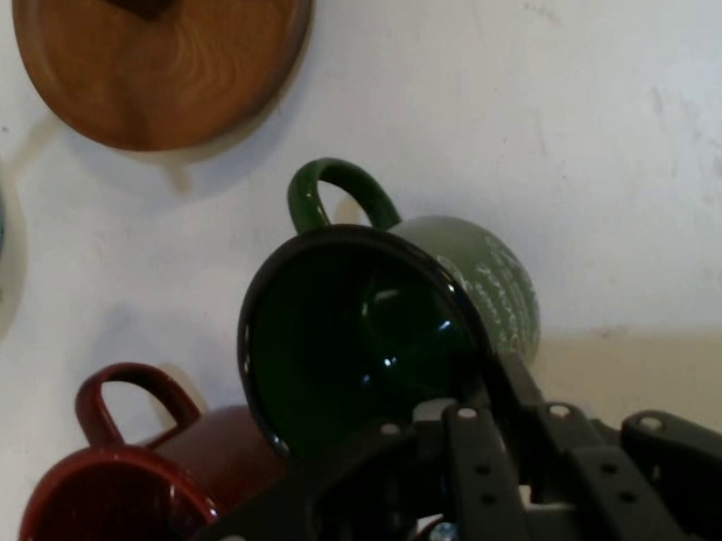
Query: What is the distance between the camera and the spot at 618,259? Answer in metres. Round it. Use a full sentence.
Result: In camera coordinates, the spot at 618,259 has a depth of 0.27 metres.
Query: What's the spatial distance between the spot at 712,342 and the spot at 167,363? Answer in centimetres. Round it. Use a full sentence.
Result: The real-world distance between the spot at 712,342 and the spot at 167,363 is approximately 24 centimetres.
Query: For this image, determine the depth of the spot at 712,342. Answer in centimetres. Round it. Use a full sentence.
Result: Seen from the camera, the spot at 712,342 lies at a depth of 26 centimetres.
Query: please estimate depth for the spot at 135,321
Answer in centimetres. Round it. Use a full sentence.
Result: The spot at 135,321 lies at roughly 35 centimetres from the camera.
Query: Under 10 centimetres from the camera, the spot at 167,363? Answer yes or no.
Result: No
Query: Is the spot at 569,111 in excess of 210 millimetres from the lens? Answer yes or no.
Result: Yes
